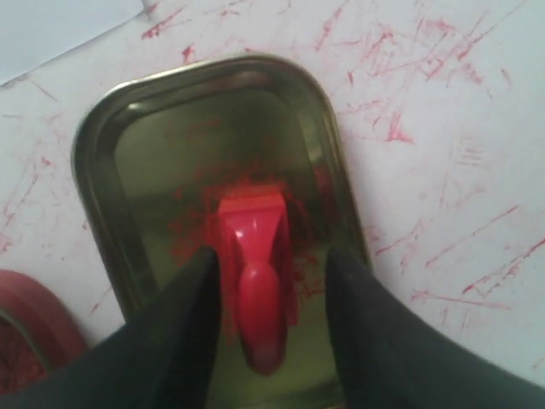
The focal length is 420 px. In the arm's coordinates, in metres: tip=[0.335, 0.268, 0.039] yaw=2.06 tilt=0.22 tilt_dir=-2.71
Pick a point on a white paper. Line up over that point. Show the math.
White paper: pixel (40, 30)
Spot straight below the gripper: (269, 299)
Offset right in the image ≈ -0.073 m
Offset up in the image ≈ 0.077 m
Image right, in the arm's axes = (cos(yaw), sin(yaw)) = (cos(2.06), sin(2.06)) = (-0.470, 0.883)
Image up, in the arm's axes = (-sin(yaw), cos(yaw)) = (-0.883, -0.470)
Move = offset right × image right + offset up × image up = -0.073 × (-0.470, 0.883) + 0.077 × (-0.883, -0.470) = (-0.034, -0.101) m
Target = tip + move = (0.335, 0.268) + (-0.034, -0.101) = (0.301, 0.167) m
Length of the move = √((-0.034)² + (-0.101)²) = 0.107 m
Lined up to begin with (within 0.02 m)? 0.107 ≥ 0.02, so no
